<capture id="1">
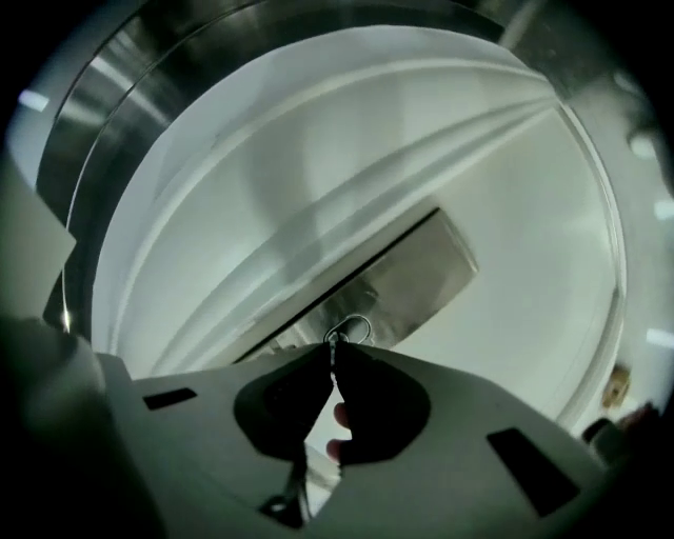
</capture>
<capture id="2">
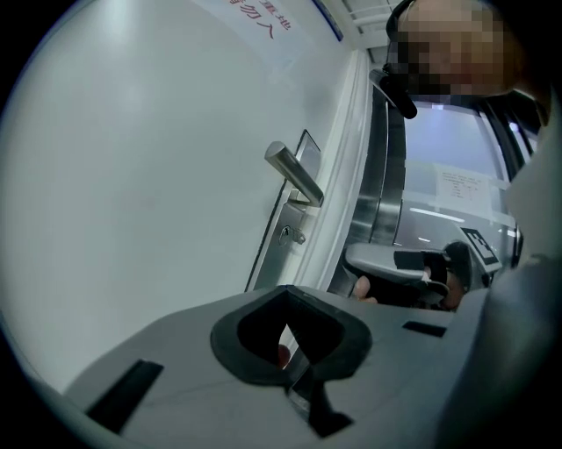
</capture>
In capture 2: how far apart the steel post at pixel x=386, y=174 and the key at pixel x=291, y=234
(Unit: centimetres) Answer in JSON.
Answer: {"value_cm": 64.8}
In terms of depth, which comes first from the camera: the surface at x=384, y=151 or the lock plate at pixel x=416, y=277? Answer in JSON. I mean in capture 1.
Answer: {"value": "surface at x=384, y=151"}
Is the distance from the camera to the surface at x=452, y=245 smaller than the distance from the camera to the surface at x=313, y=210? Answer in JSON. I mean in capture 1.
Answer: {"value": false}
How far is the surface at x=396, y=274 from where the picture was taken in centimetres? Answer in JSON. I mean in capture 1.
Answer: {"value_cm": 11.3}
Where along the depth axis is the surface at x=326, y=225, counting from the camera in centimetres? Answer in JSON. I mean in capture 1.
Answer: {"value_cm": 9.4}
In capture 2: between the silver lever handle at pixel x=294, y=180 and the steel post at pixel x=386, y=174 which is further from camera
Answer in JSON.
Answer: {"value": "steel post"}
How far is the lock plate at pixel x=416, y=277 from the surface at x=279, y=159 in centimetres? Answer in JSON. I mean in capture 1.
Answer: {"value_cm": 12.4}
